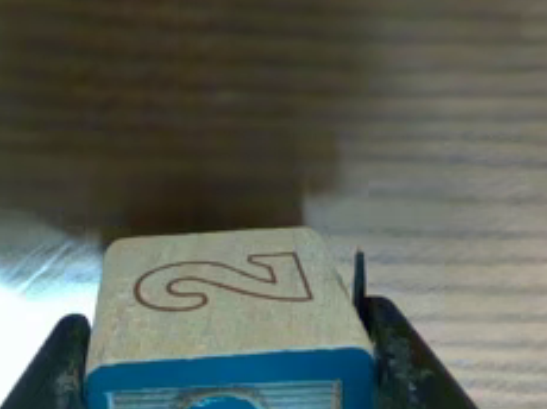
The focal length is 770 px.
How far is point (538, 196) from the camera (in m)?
0.12
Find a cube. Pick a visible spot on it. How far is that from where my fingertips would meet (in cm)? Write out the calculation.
Where the fingertips would meet: at (207, 382), depth: about 9.5 cm
Cube: at (229, 384), depth: about 7.6 cm
Ahead = object depth - fingertip depth = 7.6 - 9.5 = -1.9 cm
Right of the fingertips: about 0.2 cm
Down from the fingertips: about -0.7 cm
Distance = sqrt(ahead^2 + right^2 + down^2) = sqrt((-1.9)^2 + 0.2^2 + (-0.7)^2) = 2.0 cm
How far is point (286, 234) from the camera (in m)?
0.10
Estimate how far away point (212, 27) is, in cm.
10.8
